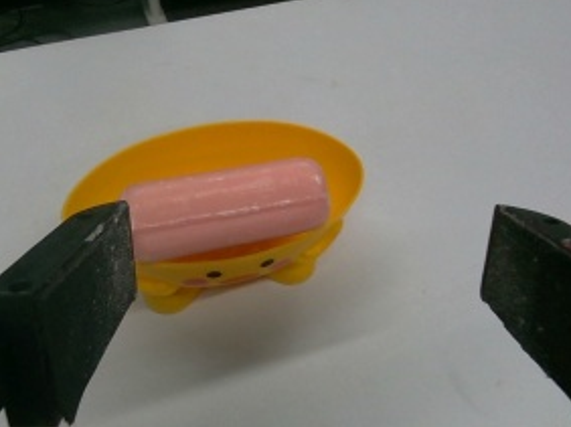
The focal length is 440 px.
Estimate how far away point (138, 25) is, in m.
1.55
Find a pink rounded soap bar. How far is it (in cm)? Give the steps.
Location: (219, 209)
Endpoints: (220, 170), (234, 243)
Size in pixels = sqrt((234 - 220)^2 + (243 - 170)^2) = 74 px
Physical size: about 2.7 cm
Distance from the camera = focal length * physical size / size in pixels = 440 * 2.7 / 74 = 16.1 cm
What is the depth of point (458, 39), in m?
0.36
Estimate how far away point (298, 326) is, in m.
0.21
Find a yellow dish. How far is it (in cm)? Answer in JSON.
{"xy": [219, 144], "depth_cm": 21.3}
